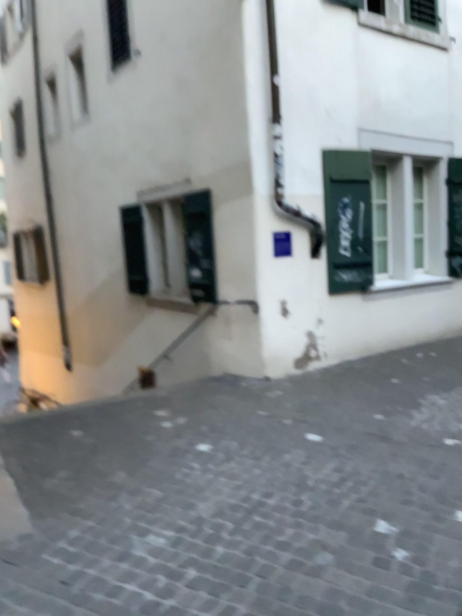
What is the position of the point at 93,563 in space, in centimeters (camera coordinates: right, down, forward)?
(-63, 120, 237)

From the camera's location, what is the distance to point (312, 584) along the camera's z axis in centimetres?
217

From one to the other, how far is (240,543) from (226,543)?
70 mm

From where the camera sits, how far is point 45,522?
2793 millimetres

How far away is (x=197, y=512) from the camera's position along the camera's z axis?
9.18ft

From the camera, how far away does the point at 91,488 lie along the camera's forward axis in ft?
10.4

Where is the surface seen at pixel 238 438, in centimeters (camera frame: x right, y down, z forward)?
(6, 103, 390)

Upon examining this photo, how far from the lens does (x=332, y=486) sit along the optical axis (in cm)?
306

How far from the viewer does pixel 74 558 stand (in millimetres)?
2422

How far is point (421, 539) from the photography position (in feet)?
8.24

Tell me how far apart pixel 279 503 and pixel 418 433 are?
5.10 feet

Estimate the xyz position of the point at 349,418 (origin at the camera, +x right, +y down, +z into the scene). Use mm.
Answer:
(977, 965, 4242)

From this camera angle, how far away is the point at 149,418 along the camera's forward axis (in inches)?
178

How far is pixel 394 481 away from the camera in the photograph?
312cm
